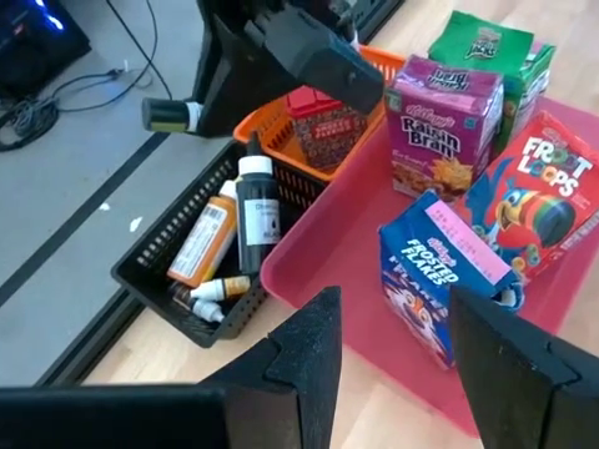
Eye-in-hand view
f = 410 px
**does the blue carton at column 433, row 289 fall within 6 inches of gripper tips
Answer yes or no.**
yes

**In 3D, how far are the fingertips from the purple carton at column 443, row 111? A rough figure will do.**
About 7 inches.

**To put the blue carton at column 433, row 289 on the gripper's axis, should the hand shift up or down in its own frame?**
In the gripper's own frame, pointing straight at the blue carton at column 433, row 289 requires the gripper to move down.

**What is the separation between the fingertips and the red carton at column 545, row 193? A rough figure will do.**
I estimate 8 inches.

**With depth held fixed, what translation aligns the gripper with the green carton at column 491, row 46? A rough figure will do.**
About 3 inches to the right and 3 inches up.

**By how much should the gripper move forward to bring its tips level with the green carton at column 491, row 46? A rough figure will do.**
Around 8 inches forward.

